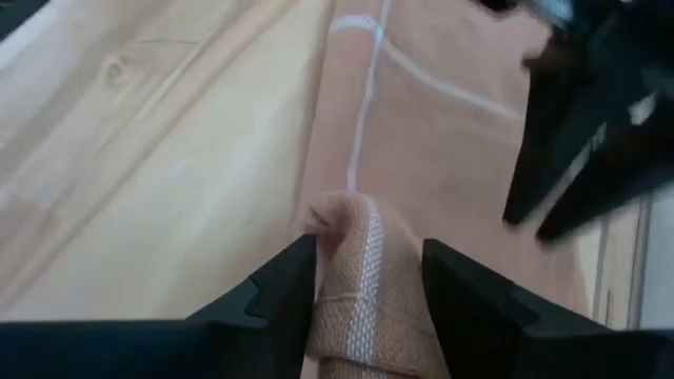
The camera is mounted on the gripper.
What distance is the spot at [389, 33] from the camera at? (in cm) Around 21.4 cm
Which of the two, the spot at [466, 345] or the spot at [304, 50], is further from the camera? The spot at [304, 50]
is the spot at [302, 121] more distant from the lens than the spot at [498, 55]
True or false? False
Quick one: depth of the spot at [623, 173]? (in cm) Around 14.3 cm
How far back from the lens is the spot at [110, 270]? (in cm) Around 12.5 cm
